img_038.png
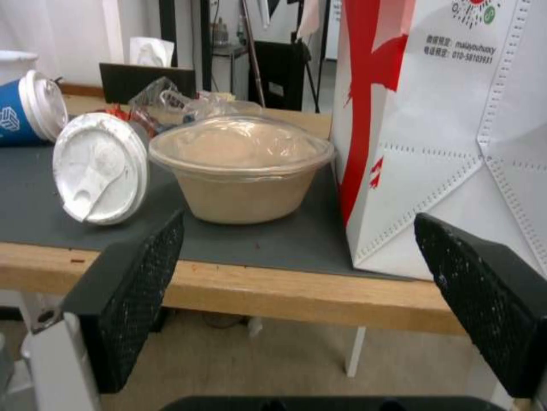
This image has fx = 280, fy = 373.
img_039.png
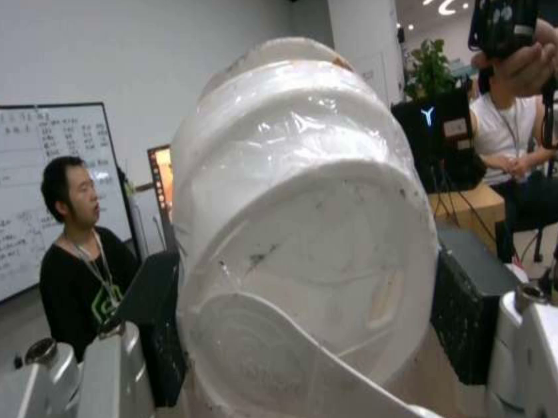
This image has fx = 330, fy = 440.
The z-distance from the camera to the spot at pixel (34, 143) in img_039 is 206.1 cm.
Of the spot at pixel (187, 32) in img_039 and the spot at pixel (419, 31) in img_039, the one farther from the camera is the spot at pixel (419, 31) in img_039.
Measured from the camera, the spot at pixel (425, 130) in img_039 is 148.3 cm away.
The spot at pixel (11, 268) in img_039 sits 189.7 cm from the camera.
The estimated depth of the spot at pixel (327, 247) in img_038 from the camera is 31.7 cm.
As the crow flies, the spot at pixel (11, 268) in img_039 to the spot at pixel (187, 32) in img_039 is 235.9 cm.
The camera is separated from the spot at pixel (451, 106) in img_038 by 23.1 cm.
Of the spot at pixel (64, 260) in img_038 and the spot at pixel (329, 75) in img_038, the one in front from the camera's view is the spot at pixel (64, 260) in img_038.
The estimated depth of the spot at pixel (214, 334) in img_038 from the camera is 125.3 cm.
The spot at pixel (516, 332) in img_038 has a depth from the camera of 7.2 cm.
